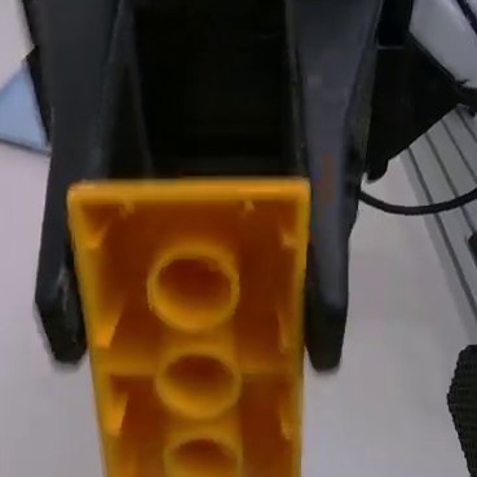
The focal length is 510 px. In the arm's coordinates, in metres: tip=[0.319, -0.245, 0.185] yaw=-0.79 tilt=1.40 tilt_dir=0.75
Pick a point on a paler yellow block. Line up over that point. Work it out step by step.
Paler yellow block: at (190, 265)
Spot straight below the gripper: (211, 376)
Offset right in the image ≈ -0.010 m
Offset up in the image ≈ -0.004 m
Image right, in the arm's axes = (cos(yaw), sin(yaw)) = (cos(-0.79), sin(-0.79)) = (0.704, -0.710)
Image up, in the arm's axes = (-sin(yaw), cos(yaw)) = (0.710, 0.704)
Move = offset right * image right + offset up * image up = -0.010 * (0.704, -0.710) + (-0.004) * (0.710, 0.704) = (-0.010, 0.004) m
Goal = tip + move = (0.319, -0.245) + (-0.010, 0.004) = (0.309, -0.241) m
Length of the move = sqrt((-0.010)^2 + 0.004^2) = 0.011 m
Lined up to begin with (within 0.02 m)? 0.011 < 0.02, so yes
